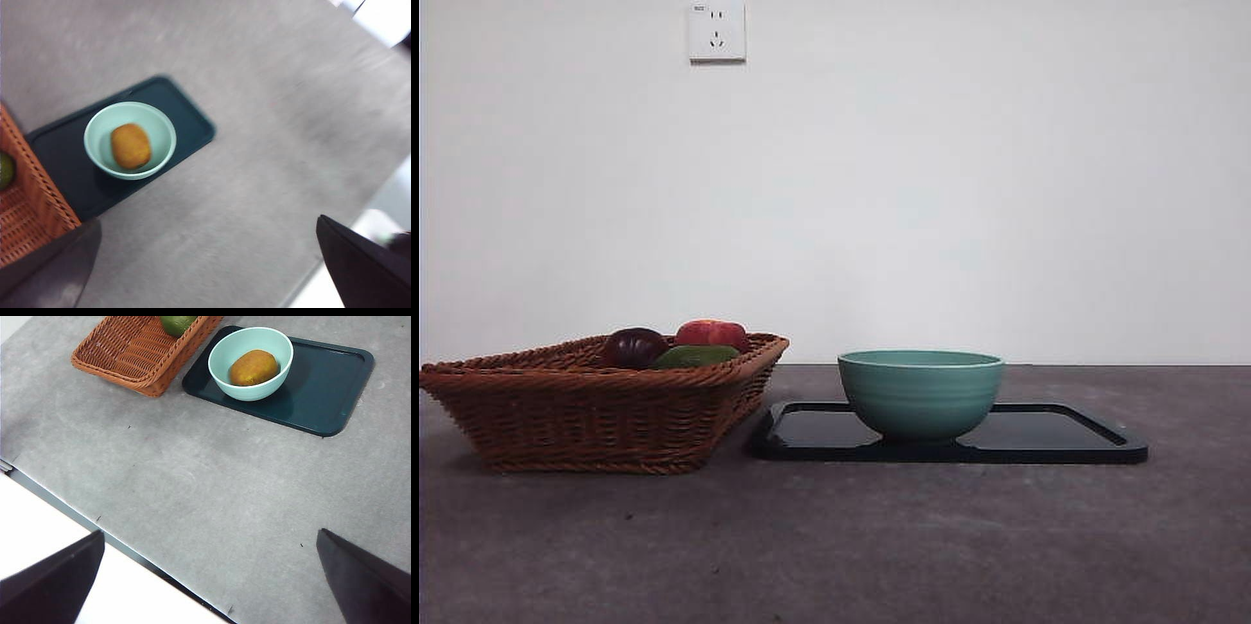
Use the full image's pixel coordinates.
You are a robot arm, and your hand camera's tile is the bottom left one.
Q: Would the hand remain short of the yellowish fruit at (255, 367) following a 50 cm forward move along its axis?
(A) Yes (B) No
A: (B)
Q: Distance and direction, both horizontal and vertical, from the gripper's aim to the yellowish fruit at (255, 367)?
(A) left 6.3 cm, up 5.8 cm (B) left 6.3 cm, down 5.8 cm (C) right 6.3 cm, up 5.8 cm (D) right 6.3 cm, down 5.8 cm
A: (C)
